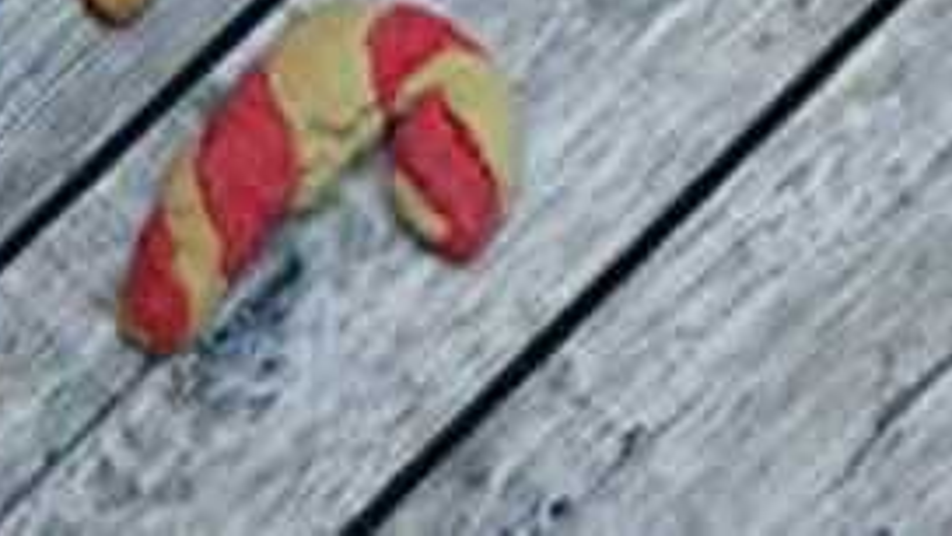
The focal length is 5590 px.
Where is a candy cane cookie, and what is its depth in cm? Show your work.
Position in the image: (313, 152)
Edge pixels: (120, 296), (488, 61)
Apparent size = sqrt((488 - 120)**2 + (296 - 61)**2) = 437 px
Actual size ~ 8.2 cm
Distance from the camera = focal length * actual size / apparent size = 5590 * 8.2 / 437 = 104.9 cm
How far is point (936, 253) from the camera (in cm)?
106.6
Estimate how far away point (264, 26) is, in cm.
107.1
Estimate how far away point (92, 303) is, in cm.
105.9
